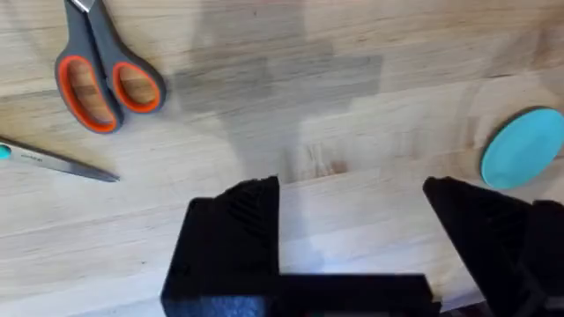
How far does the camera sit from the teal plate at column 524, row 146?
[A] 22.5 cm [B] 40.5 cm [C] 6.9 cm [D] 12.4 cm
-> B
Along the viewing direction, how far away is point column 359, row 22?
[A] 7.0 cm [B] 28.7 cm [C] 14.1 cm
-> B
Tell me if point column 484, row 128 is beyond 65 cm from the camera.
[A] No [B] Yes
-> A
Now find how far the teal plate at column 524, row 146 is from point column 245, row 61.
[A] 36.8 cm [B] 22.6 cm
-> A
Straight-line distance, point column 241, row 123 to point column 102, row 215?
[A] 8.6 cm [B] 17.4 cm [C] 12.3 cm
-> B
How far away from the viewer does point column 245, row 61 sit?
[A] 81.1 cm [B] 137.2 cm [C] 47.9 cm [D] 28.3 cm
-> D
